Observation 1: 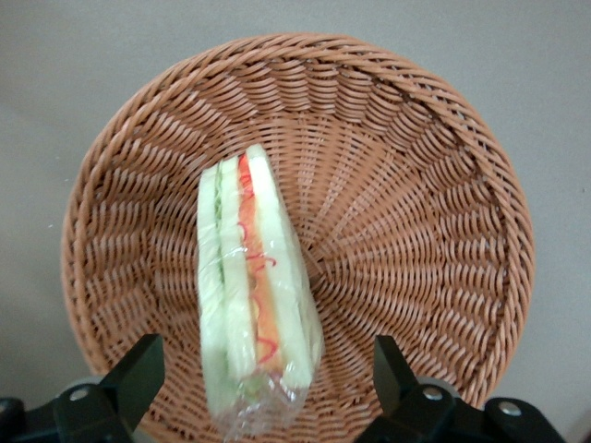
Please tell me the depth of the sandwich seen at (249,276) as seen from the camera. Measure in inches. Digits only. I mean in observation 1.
6.9
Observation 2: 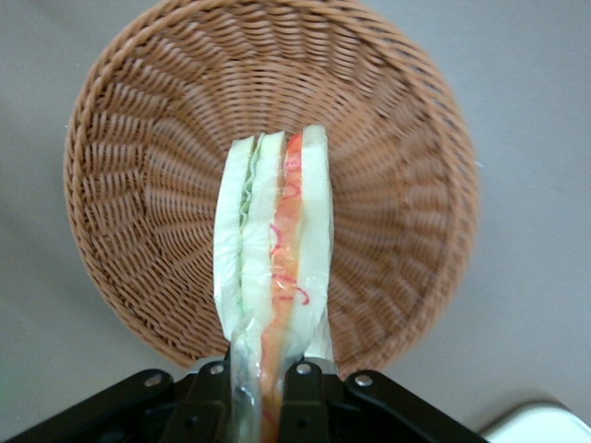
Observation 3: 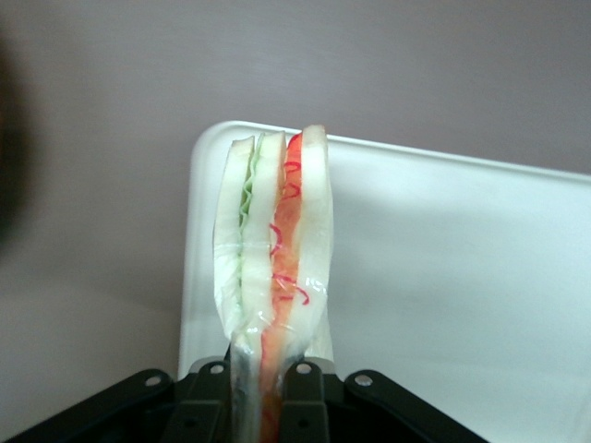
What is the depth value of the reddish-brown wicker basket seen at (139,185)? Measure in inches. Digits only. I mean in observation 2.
11.8
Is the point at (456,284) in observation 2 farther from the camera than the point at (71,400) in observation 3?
no
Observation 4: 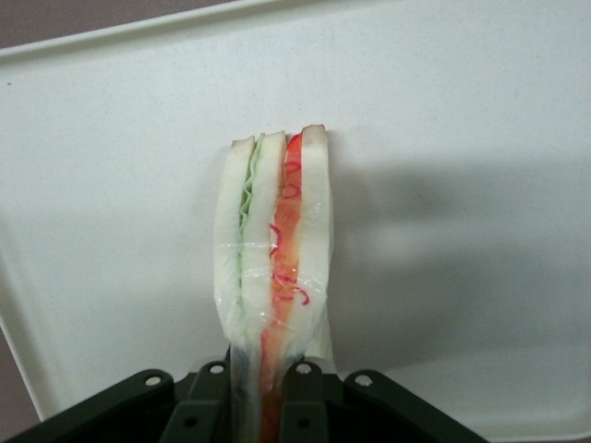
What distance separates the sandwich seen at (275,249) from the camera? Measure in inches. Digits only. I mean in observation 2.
5.6
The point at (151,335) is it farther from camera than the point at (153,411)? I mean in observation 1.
no
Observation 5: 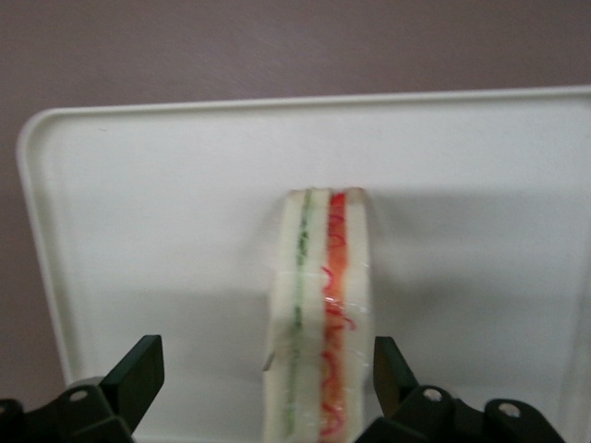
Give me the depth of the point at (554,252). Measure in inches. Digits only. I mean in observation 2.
11.0
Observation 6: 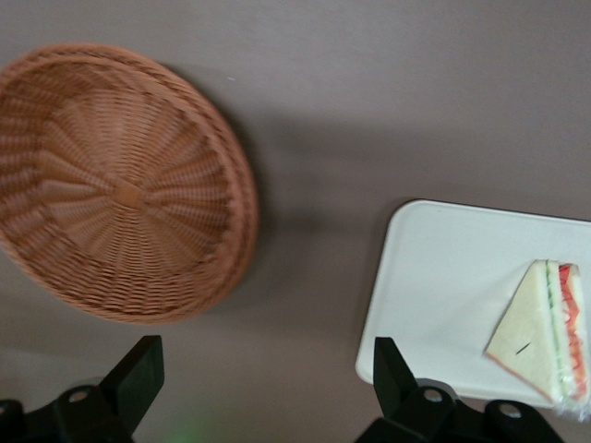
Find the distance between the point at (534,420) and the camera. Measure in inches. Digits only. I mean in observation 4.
8.9
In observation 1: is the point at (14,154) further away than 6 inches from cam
yes
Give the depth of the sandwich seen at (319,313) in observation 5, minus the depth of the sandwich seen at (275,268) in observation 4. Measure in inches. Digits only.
1.5
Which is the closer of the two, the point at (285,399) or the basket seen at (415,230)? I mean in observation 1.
point at (285,399)
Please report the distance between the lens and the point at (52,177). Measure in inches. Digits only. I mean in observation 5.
9.5
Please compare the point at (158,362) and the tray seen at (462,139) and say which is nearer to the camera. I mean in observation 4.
tray seen at (462,139)
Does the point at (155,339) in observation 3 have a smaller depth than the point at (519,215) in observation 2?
no
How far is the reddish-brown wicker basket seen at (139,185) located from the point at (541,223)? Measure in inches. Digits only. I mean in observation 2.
12.8
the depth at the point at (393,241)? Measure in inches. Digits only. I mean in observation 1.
10.1
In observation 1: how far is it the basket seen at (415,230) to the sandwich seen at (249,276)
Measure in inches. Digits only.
5.3
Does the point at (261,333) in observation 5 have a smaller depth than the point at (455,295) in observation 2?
yes
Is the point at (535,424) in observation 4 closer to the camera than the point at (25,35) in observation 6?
yes
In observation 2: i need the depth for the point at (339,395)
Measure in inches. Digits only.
4.3
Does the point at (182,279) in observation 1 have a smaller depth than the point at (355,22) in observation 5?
no
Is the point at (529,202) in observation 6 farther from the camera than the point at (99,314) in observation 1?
yes
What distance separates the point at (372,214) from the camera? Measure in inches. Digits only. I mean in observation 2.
10.9
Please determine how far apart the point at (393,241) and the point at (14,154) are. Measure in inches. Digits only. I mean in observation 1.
11.3
